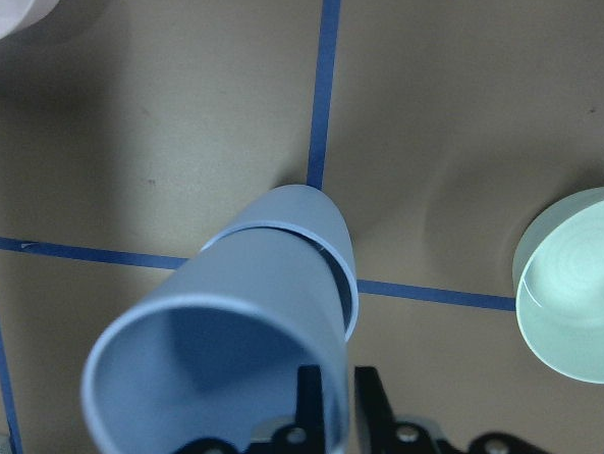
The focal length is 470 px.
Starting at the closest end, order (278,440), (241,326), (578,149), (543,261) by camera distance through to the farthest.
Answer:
(278,440), (241,326), (578,149), (543,261)

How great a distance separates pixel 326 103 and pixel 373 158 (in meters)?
0.044

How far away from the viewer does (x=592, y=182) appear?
279mm

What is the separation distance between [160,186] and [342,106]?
128 mm

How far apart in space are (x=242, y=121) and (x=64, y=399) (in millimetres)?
277

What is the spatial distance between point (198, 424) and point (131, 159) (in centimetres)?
19.0

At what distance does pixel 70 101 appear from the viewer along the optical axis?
11.60 inches

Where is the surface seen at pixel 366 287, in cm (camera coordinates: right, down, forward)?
(4.3, 4.1, 32.1)

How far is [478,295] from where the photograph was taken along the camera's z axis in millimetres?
314

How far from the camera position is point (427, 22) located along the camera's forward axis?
0.846 feet

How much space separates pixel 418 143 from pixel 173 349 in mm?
183

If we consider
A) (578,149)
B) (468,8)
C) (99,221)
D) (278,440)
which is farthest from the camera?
(99,221)

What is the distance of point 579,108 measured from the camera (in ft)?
0.871

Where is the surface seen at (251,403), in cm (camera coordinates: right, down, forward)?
(-2.0, 6.8, 18.4)

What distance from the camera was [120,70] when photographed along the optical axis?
0.933 feet

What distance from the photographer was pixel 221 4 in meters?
0.265

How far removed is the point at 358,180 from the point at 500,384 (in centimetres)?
18.2

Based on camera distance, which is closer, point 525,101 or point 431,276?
point 525,101

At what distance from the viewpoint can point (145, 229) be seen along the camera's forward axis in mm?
323

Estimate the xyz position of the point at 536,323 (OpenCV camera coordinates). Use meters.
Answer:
(0.145, 0.060, 0.292)

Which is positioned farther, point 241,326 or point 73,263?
point 73,263

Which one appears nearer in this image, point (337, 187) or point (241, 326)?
point (241, 326)

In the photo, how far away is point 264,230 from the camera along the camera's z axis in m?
0.199
